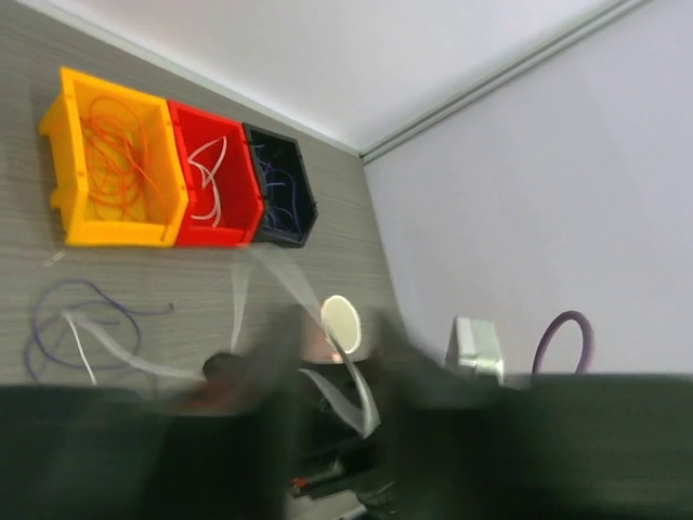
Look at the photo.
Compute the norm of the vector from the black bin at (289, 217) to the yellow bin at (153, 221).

0.235 meters

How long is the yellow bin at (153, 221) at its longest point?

0.186 meters

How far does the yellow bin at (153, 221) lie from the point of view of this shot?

0.533 meters

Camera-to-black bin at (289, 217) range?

0.715 meters

